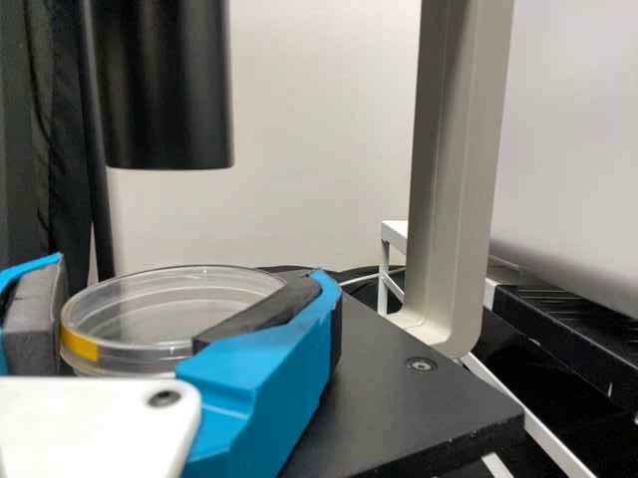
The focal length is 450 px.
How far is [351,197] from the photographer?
940mm

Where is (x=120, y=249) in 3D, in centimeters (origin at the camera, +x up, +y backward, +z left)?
(-2.6, -89.1, 38.7)

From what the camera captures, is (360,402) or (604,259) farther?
(604,259)

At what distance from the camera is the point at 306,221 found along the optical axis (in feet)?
3.070

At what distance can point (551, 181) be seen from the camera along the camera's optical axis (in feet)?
0.956

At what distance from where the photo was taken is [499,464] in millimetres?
391

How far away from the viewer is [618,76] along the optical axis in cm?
23.9

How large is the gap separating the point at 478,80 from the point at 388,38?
0.750 metres

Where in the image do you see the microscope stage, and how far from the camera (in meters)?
[399, 408], 0.152 meters

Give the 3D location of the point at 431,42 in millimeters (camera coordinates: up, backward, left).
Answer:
(94, -218, -56)

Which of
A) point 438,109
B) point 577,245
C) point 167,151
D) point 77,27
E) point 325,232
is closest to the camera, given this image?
point 167,151

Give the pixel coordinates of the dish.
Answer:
(170, 314)

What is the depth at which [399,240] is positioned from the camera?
0.635m

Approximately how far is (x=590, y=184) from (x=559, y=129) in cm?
4.3

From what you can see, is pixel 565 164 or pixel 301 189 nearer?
pixel 565 164

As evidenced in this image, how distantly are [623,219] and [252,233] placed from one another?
2.444 feet

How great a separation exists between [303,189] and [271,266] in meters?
0.175

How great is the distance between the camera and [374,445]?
0.133m

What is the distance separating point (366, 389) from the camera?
162 mm
